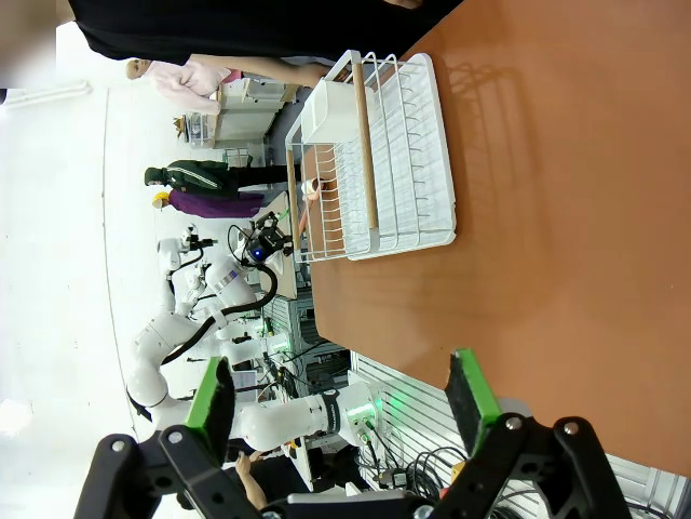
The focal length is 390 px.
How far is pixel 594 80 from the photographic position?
317 mm

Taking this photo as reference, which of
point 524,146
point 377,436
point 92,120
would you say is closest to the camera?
point 524,146

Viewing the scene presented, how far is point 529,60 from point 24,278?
395.5 centimetres

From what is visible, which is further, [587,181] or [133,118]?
[133,118]

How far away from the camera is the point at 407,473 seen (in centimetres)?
91.0

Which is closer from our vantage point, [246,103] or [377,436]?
[377,436]

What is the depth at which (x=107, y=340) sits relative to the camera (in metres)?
2.993

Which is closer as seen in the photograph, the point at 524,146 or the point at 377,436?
the point at 524,146

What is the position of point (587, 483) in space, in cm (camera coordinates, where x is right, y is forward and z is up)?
(5.8, 7.1, -5.2)

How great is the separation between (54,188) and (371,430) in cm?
354.8

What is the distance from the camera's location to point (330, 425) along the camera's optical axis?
1.070m

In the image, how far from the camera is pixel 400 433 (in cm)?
96.6

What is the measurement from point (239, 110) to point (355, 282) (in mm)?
2620

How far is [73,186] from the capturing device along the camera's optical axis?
2.962 meters

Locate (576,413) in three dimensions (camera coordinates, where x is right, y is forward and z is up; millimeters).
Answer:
(270, 382, -172)

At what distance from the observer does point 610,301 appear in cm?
34.1

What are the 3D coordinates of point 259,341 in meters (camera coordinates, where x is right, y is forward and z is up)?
(-0.527, 2.313, -0.450)

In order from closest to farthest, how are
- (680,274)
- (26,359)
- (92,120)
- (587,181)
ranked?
(680,274), (587,181), (26,359), (92,120)

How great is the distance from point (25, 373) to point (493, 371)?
12.795 ft

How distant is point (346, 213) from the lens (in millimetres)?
954

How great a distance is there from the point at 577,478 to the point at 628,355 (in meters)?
0.337

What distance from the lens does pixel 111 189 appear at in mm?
3103

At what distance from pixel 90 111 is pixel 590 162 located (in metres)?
4.113
